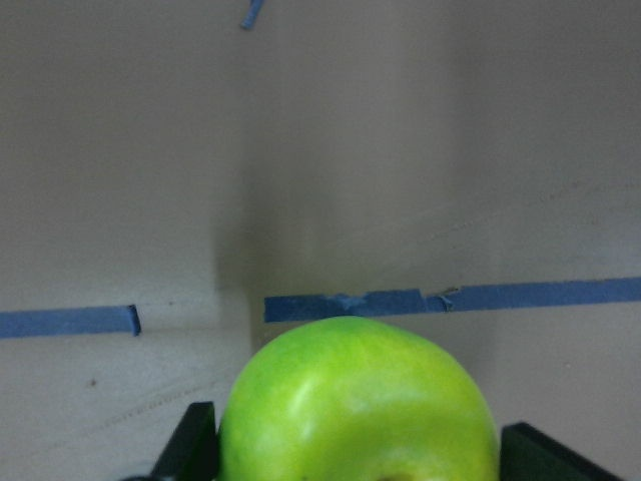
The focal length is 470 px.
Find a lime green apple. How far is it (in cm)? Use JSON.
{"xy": [348, 398], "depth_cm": 13.4}
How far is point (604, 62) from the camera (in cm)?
16.9
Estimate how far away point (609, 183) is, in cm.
17.7
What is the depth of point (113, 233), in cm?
16.7
